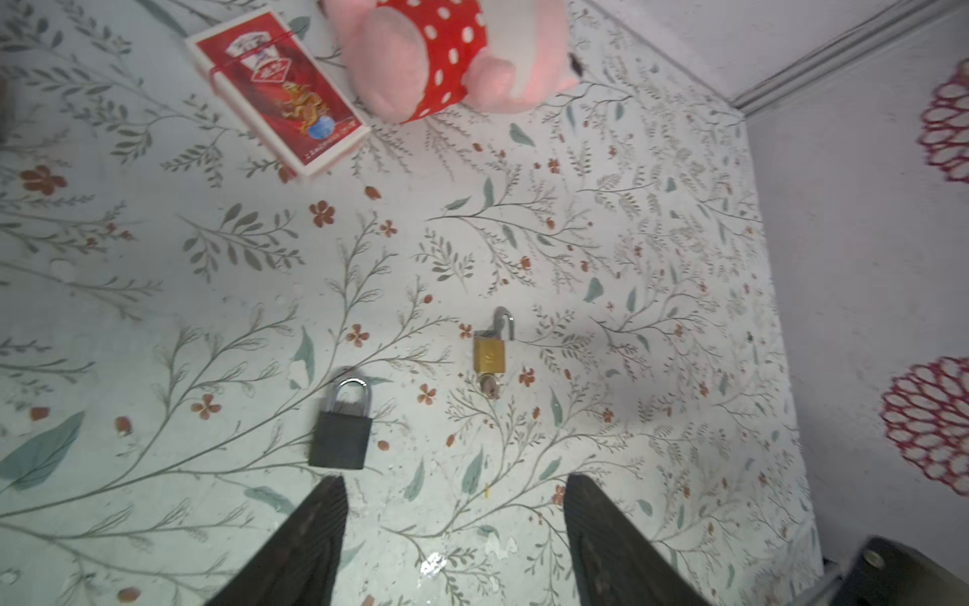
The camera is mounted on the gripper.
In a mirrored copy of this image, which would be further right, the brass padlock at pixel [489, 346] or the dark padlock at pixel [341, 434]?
The dark padlock.
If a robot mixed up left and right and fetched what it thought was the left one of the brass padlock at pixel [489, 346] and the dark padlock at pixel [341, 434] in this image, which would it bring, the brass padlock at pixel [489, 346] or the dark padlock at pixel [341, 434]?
The brass padlock.
